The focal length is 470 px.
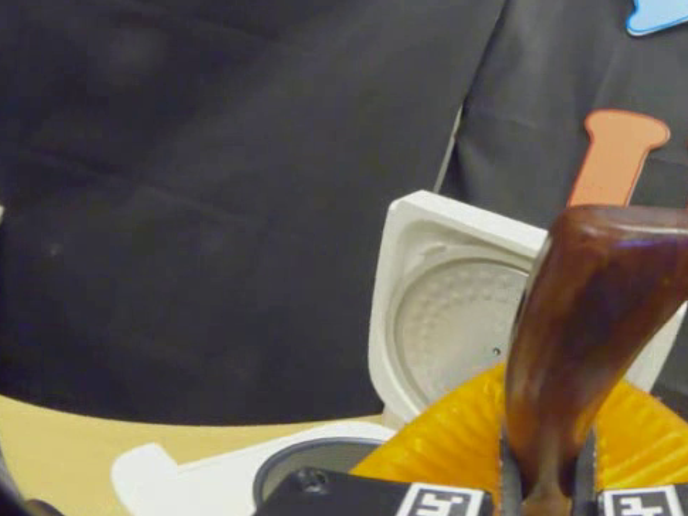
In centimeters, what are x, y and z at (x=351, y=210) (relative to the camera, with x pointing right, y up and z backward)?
(1.4, 10.8, -94.2)

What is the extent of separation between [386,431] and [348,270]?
56.1 cm

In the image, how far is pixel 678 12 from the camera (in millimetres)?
532

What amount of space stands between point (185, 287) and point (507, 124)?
74.1 centimetres

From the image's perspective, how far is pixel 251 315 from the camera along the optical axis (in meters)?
0.96

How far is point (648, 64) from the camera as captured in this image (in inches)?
23.00

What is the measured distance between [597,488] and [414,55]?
959 millimetres

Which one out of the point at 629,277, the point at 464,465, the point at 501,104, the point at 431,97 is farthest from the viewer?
the point at 431,97

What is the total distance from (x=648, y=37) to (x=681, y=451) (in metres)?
0.83

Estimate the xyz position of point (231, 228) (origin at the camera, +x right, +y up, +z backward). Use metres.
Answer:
(-0.227, 0.054, -0.893)

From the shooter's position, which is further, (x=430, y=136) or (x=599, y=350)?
(x=430, y=136)

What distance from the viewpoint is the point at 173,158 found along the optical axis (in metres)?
0.82

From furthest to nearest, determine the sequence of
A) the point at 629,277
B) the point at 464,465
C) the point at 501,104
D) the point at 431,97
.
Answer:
the point at 431,97 → the point at 501,104 → the point at 464,465 → the point at 629,277

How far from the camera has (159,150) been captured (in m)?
0.81

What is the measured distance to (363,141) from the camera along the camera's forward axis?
0.91 metres

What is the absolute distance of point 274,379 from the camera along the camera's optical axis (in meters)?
1.01

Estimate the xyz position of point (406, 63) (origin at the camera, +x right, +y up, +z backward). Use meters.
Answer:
(0.106, 0.453, -0.872)

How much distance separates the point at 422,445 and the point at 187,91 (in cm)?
85.1

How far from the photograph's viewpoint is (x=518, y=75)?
0.77 metres

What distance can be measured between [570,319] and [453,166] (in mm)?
890

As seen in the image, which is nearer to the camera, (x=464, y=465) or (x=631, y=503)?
(x=631, y=503)

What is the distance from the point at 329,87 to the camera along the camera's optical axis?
854 mm

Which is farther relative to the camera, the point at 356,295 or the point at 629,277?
the point at 356,295
